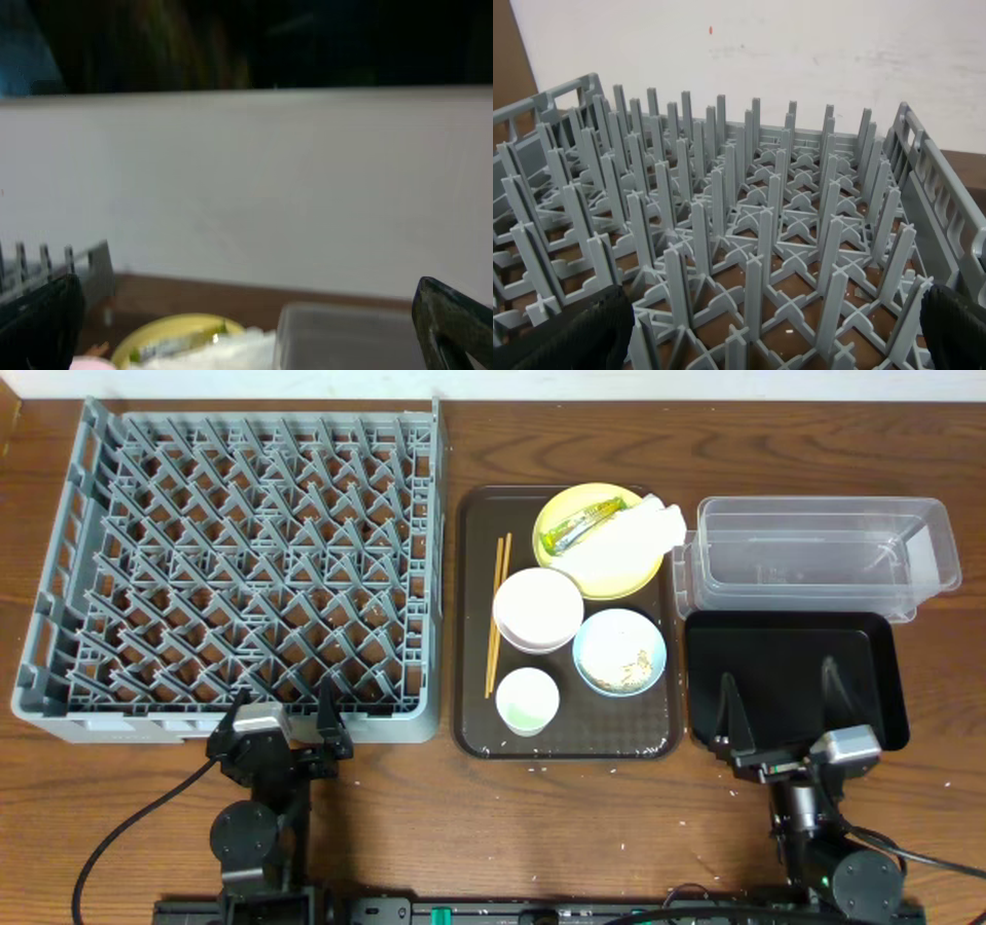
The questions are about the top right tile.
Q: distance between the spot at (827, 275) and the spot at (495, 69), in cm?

Just about 63.1cm.

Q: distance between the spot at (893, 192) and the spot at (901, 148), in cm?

Just about 18.2cm.

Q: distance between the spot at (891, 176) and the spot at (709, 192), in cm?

Just about 25.3cm.

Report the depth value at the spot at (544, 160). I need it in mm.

The depth is 460mm.

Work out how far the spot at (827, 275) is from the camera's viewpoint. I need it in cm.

About 27.5cm from the camera.

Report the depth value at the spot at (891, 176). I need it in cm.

44.8cm, roughly.

